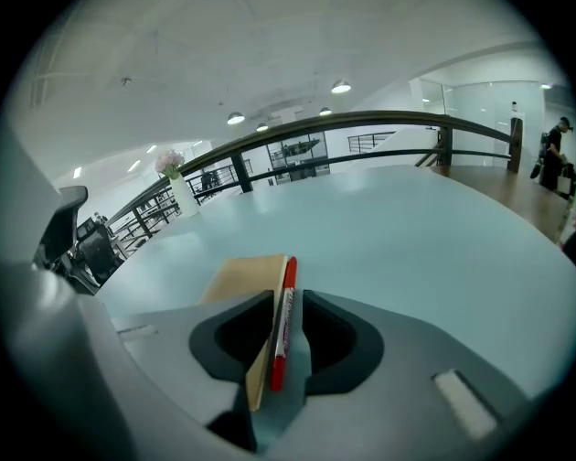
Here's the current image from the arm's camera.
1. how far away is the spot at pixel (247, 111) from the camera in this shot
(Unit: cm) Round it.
Roughly 496 cm from the viewpoint.
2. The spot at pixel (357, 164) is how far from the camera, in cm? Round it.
About 208 cm.
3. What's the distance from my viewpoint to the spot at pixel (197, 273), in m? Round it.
Depth: 0.24 m.
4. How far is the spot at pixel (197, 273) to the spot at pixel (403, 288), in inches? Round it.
Looks like 13 in.
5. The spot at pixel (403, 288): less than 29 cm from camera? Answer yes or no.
Yes
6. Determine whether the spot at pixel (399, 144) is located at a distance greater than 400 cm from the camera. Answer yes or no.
No
